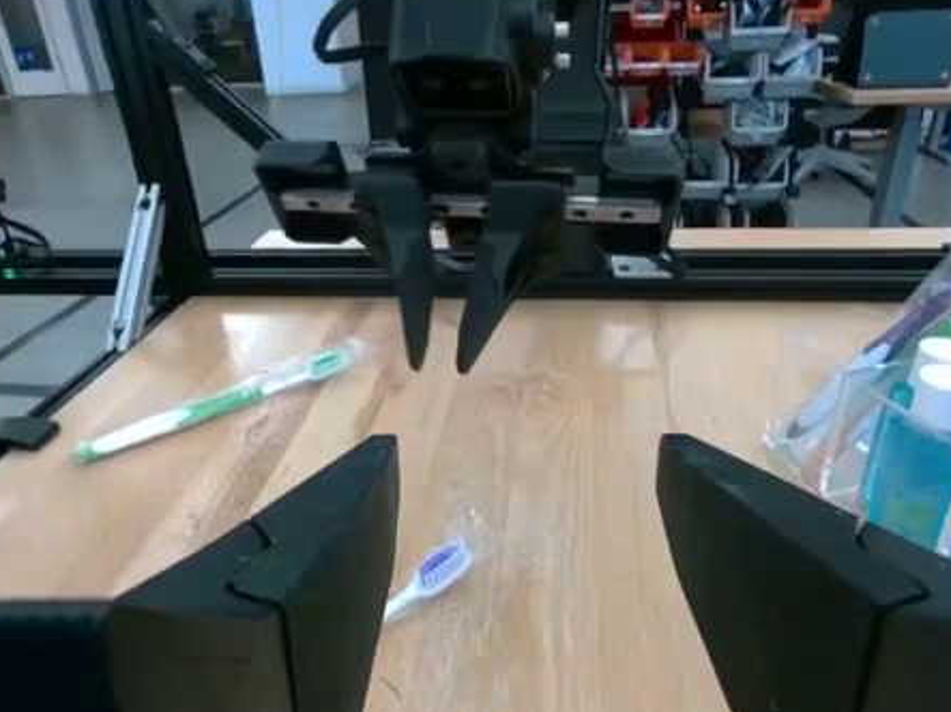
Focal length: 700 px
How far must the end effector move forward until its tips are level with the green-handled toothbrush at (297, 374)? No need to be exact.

~37 cm

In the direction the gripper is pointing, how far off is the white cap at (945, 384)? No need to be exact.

~17 cm

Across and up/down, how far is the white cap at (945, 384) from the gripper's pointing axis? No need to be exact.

Right 19 cm and down 6 cm

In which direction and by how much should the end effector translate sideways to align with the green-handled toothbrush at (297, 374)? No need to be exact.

Left 13 cm

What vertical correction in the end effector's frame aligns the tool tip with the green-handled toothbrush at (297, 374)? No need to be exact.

Down 15 cm

